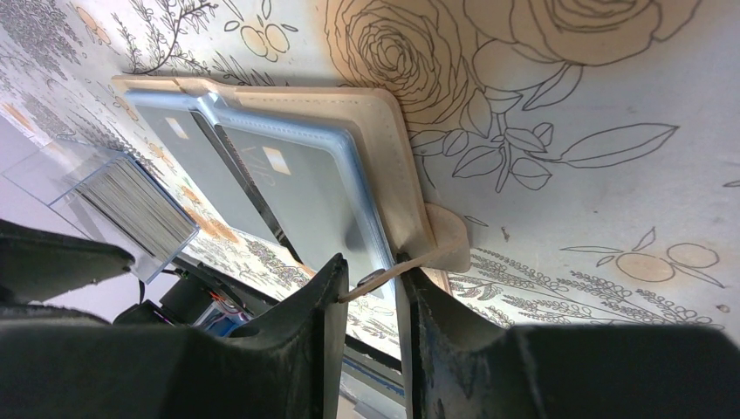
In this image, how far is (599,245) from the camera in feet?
0.305

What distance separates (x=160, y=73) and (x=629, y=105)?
169mm

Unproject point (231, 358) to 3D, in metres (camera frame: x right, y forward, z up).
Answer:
(-0.016, 0.041, -0.016)

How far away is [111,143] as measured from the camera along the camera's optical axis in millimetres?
297

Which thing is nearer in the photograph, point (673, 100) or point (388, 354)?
point (673, 100)

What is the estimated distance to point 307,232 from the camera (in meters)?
0.161

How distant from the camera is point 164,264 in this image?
0.318 metres

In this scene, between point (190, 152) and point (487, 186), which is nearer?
point (487, 186)

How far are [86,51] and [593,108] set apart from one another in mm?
225

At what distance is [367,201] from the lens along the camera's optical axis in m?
0.121

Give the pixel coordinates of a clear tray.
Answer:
(61,179)

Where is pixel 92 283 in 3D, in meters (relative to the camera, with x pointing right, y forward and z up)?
(-0.135, 0.179, -0.033)

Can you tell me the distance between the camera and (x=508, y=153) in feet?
0.288

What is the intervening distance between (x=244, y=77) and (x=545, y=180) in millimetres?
99

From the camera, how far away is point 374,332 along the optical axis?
0.271m

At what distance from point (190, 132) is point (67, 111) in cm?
21.5

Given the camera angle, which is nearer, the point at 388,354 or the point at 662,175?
the point at 662,175

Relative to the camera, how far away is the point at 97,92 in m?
0.222
